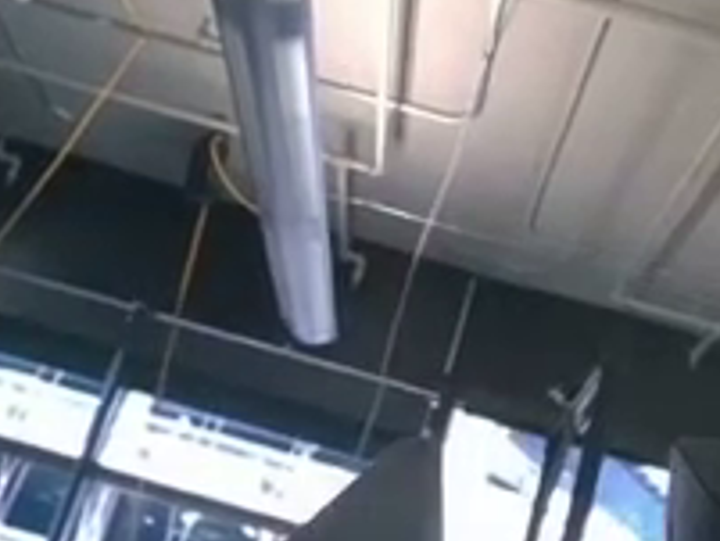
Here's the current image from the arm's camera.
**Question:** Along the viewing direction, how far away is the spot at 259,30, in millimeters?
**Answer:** 2351 mm

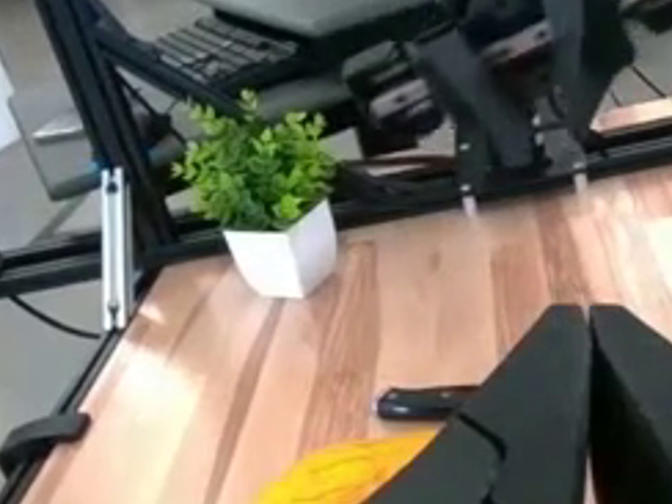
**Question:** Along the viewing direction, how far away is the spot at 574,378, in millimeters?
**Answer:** 82 mm

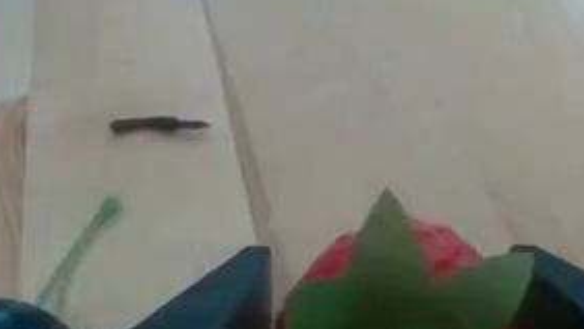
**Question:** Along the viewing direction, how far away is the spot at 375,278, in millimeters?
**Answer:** 86 mm

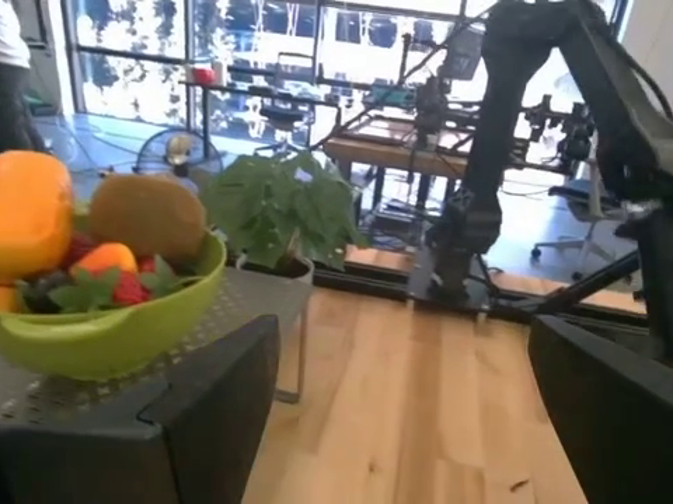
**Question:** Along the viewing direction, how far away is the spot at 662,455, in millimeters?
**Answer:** 62 mm

